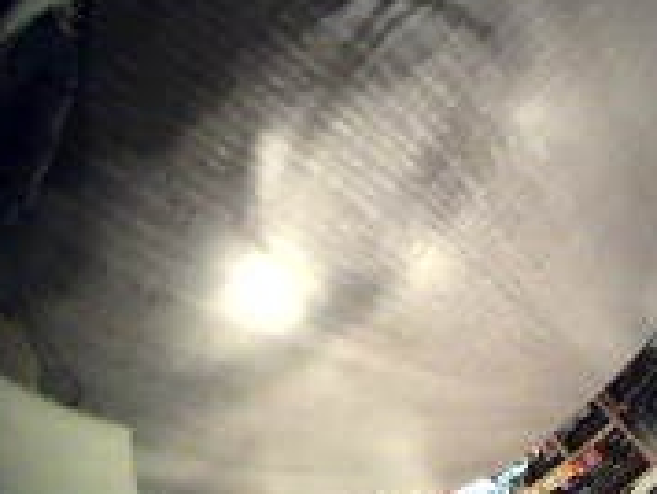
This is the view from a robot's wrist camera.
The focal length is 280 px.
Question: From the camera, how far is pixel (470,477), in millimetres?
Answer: 288 millimetres

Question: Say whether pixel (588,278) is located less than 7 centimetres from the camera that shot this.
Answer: no

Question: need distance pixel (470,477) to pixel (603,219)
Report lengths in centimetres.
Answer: 41.2 centimetres

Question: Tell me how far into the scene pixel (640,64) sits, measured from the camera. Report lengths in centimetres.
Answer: 5.3 centimetres

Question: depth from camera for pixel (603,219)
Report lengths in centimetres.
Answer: 9.2 centimetres

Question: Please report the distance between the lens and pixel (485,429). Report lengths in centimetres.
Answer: 18.9 centimetres

